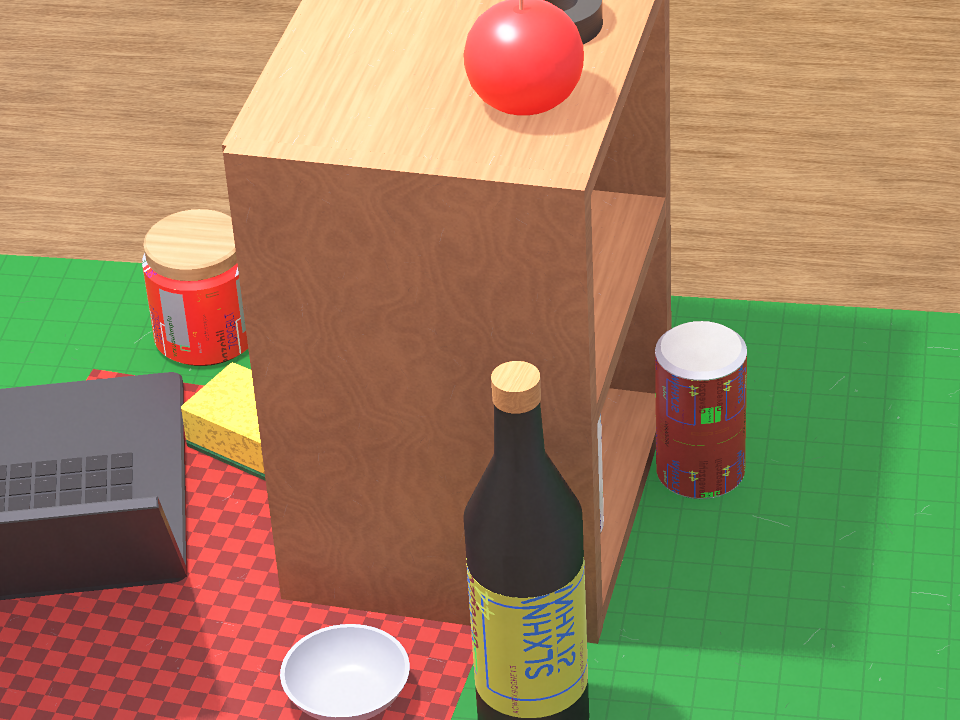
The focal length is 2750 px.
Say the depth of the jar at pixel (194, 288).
around 2.13 m

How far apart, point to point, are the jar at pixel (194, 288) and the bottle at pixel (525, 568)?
around 0.51 m

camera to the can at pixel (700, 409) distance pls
around 1.97 m

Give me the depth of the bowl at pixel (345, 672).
around 1.90 m

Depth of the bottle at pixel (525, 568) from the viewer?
around 1.73 m

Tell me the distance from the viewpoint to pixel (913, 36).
around 4.22 m

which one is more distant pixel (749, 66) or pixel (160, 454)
pixel (749, 66)

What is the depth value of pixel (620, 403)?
around 2.09 m

